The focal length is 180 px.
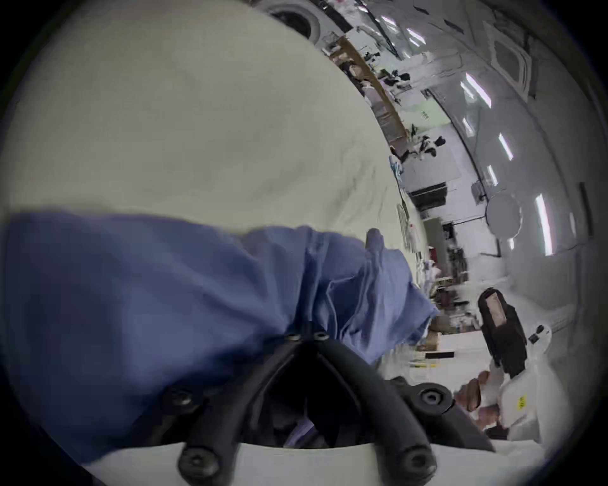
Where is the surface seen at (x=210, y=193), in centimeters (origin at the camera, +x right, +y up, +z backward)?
(-5.4, 2.8, -9.2)

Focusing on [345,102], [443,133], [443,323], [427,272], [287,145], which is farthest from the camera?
[443,133]

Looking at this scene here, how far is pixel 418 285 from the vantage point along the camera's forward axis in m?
0.552

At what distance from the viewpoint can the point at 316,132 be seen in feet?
0.686

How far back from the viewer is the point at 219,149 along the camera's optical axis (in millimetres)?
101

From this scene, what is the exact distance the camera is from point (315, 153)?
0.191 m

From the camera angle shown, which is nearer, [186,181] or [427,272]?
[186,181]

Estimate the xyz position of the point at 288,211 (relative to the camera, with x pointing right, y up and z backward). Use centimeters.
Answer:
(-1.3, 2.6, -14.5)

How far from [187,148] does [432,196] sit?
6609 millimetres

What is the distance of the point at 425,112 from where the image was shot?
3307 mm

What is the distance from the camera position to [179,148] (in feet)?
0.259

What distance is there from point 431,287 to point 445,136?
390.1 centimetres

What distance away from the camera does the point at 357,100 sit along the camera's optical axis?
0.596 meters

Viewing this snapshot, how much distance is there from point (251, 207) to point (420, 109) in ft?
19.348

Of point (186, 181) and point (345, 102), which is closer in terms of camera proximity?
point (186, 181)

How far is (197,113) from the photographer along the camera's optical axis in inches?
3.51

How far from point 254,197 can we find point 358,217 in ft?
0.561

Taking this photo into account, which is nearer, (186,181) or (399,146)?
(186,181)

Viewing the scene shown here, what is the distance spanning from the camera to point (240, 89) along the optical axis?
12.3 cm

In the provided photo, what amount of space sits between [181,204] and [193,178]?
0.021 metres

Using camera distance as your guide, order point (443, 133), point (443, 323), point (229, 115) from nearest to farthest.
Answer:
point (229, 115)
point (443, 323)
point (443, 133)

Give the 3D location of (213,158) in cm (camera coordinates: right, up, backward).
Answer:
(-5.7, 5.4, -9.7)

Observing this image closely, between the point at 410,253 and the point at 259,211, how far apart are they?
0.562m
